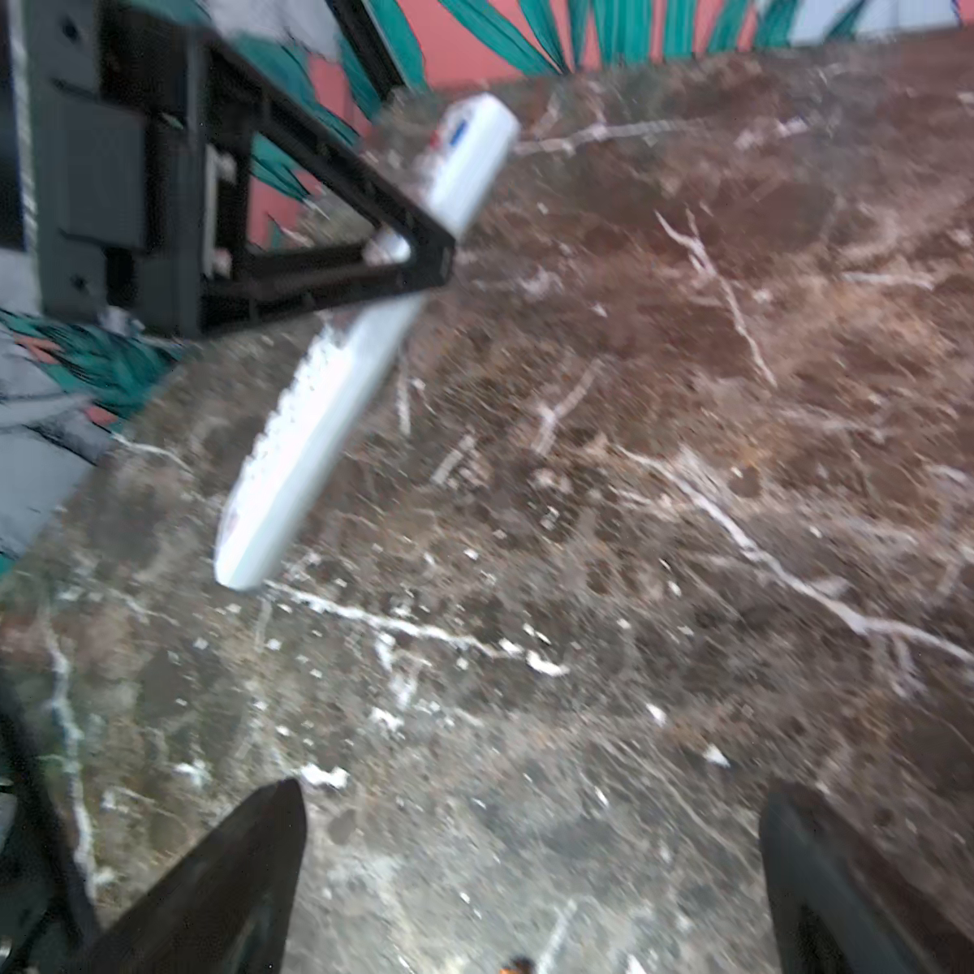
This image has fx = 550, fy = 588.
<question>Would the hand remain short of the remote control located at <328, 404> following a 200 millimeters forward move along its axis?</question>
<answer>No.</answer>
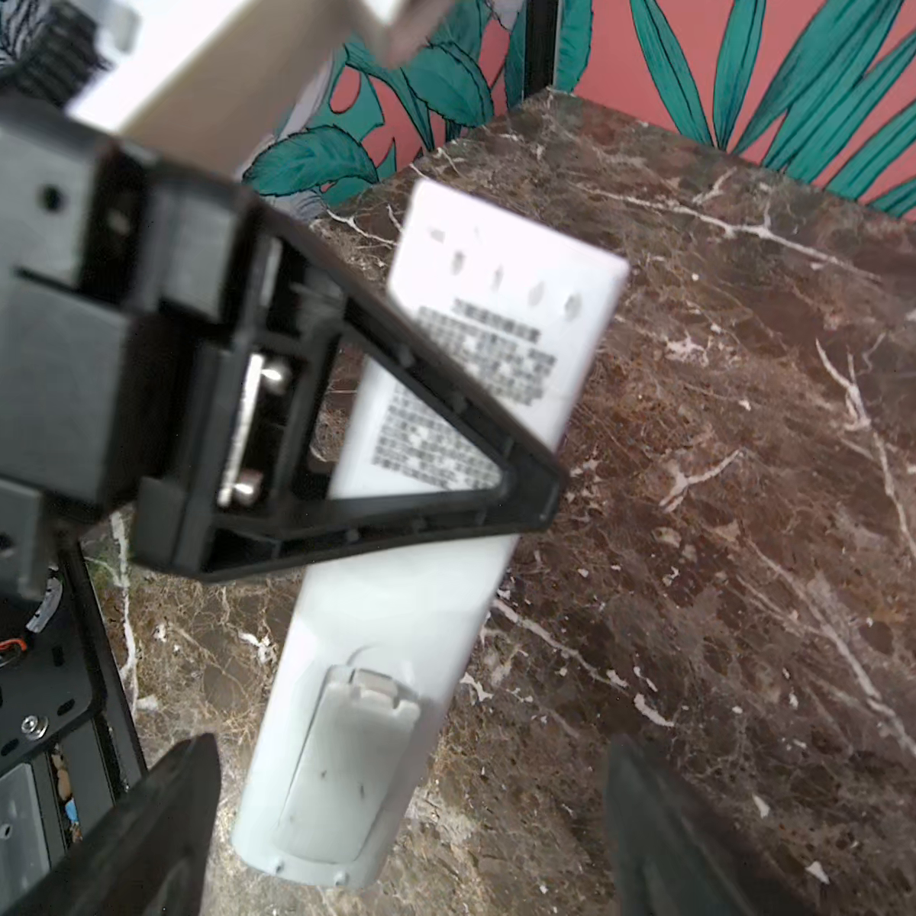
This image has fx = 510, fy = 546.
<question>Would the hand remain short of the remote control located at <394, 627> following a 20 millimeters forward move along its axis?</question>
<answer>Yes.</answer>
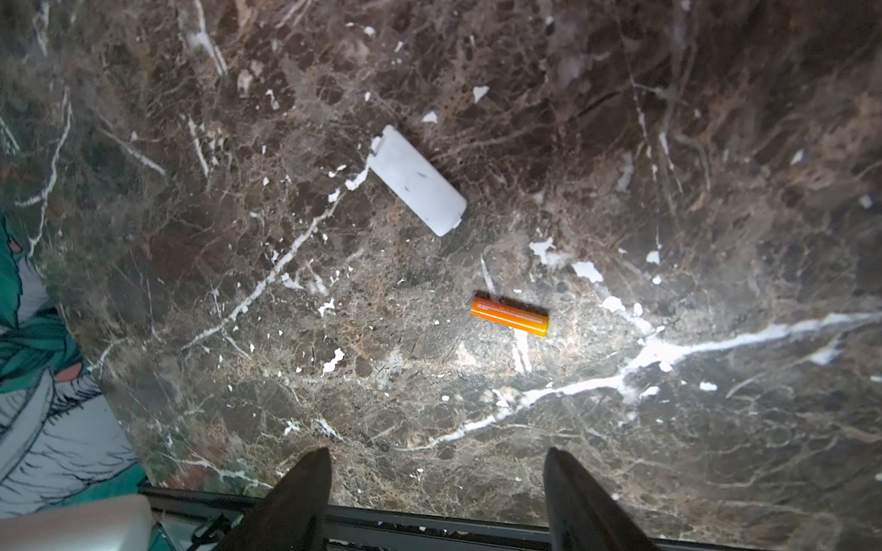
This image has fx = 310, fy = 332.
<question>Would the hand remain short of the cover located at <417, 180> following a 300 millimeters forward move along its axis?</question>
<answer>No.</answer>
